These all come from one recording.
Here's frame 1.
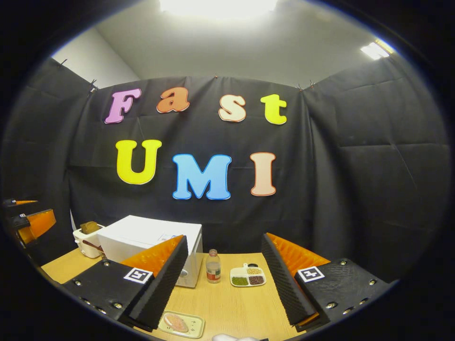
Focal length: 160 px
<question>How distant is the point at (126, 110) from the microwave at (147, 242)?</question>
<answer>~97.4cm</answer>
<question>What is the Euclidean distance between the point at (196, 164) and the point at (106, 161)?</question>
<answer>~63.3cm</answer>
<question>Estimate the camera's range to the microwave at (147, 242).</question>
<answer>~42.2cm</answer>
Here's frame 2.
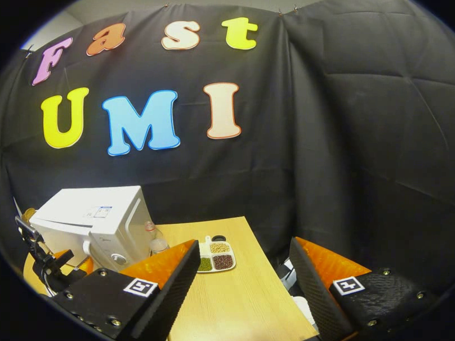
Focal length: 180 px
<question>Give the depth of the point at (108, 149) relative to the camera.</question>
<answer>~68.3cm</answer>
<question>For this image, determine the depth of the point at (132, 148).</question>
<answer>~71.4cm</answer>
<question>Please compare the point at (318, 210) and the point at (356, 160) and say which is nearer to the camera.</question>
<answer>The point at (356, 160)</answer>
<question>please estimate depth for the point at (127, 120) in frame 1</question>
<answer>~82.2cm</answer>
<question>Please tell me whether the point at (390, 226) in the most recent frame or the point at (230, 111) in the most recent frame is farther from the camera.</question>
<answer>The point at (230, 111) in the most recent frame</answer>
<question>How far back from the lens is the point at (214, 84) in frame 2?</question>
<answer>~72.7cm</answer>
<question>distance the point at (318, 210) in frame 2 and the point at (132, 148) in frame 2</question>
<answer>~85.9cm</answer>
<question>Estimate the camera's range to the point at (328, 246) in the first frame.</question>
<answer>~60.5cm</answer>
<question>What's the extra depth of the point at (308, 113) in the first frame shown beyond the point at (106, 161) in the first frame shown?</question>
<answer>~15.6cm</answer>
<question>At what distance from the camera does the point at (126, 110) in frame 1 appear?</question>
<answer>~82.1cm</answer>
